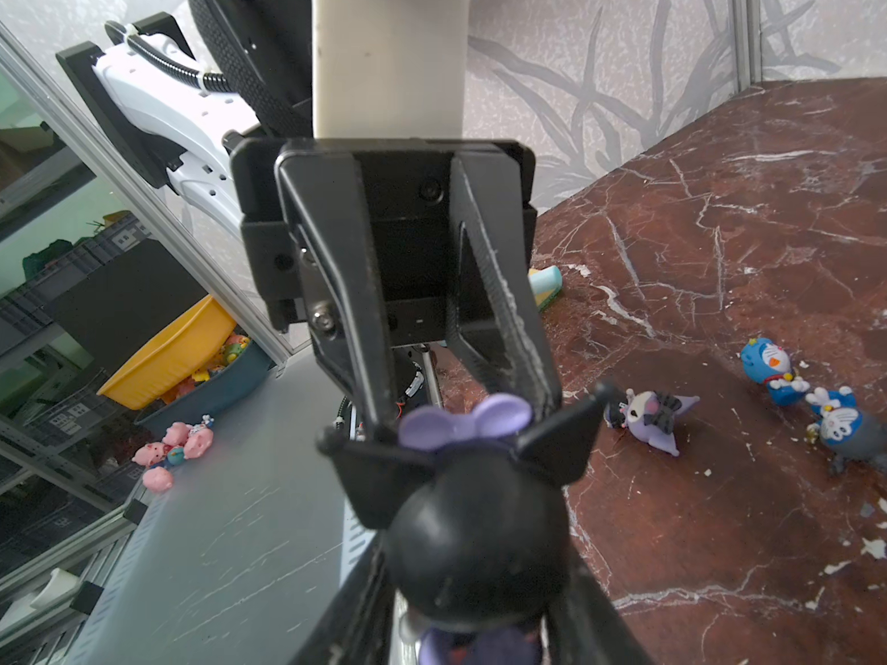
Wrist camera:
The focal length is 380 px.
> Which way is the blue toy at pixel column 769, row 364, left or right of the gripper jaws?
right
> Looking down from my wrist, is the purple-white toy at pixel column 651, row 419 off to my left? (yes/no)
No.
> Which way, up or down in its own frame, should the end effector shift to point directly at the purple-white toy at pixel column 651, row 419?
down
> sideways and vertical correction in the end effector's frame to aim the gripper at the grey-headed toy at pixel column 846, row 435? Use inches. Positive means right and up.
[9, -3]
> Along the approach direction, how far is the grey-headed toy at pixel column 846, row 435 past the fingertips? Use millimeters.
114
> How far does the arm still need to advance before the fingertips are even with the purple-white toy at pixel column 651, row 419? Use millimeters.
164
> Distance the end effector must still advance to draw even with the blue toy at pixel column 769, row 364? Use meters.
0.18
